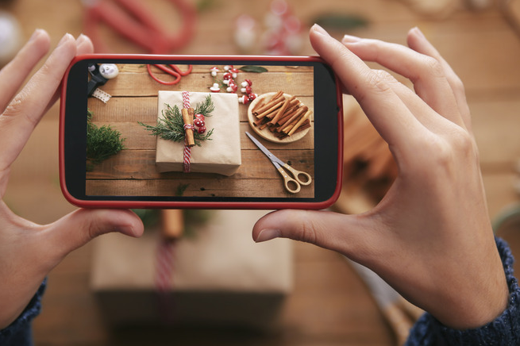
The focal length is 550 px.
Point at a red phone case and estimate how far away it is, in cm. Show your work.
Location: (204, 204)
Opposite edges: (61, 135), (342, 147)
Apparent size = sqrt((342 - 61)**2 + (147 - 135)**2) = 281 px
Actual size ~ 14.6 cm
Distance = focal length * actual size / apparent size = 550 * 14.6 / 281 = 28.6 cm
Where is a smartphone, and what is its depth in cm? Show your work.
Location: (200, 133)
Opposite edges: (59, 131), (340, 133)
Apparent size = sqrt((340 - 59)**2 + (133 - 131)**2) = 281 px
Actual size ~ 14.8 cm
Distance = focal length * actual size / apparent size = 550 * 14.8 / 281 = 29.0 cm
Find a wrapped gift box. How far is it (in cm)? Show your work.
Location: (197, 275)
Opposite edges: (90, 282), (292, 271)
Apparent size = sqrt((292 - 90)**2 + (282 - 271)**2) = 202 px
Actual size ~ 15.2 cm
Distance = focal length * actual size / apparent size = 550 * 15.2 / 202 = 41.4 cm
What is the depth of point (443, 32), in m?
0.54
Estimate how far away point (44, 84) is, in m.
0.28
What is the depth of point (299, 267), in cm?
50.0
